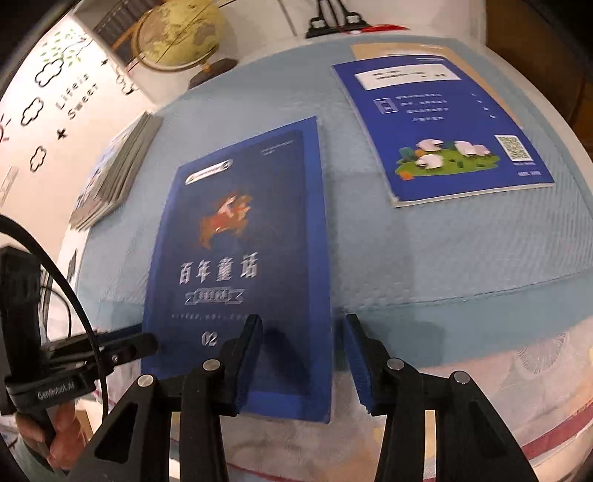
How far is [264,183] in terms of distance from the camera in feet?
0.54

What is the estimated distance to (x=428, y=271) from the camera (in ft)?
0.38

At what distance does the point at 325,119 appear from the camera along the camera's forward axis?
18.4cm

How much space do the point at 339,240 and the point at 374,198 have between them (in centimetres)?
3.7

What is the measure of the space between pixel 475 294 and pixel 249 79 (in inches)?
15.68

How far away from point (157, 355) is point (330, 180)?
18.6 cm

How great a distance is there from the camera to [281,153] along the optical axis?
0.17 metres

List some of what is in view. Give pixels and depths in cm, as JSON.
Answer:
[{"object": "dark blue storybook", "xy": [241, 259], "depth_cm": 14.7}, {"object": "light-blue tablecloth", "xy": [463, 241], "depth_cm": 11.3}, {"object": "sheep-cover book", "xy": [444, 129], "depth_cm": 13.7}]

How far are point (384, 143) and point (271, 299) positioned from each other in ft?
0.47

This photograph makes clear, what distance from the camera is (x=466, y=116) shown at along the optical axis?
5.26 inches

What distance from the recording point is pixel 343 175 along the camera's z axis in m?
0.15

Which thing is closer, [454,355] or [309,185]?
[454,355]

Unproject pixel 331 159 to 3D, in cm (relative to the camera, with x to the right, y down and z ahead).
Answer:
(2.6, -7.7, 16.4)

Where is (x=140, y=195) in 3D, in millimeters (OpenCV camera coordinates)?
(-220, -88, 254)

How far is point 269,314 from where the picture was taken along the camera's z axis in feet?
0.42

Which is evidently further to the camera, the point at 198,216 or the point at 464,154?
the point at 198,216

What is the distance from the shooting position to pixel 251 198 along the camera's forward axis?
0.17 meters
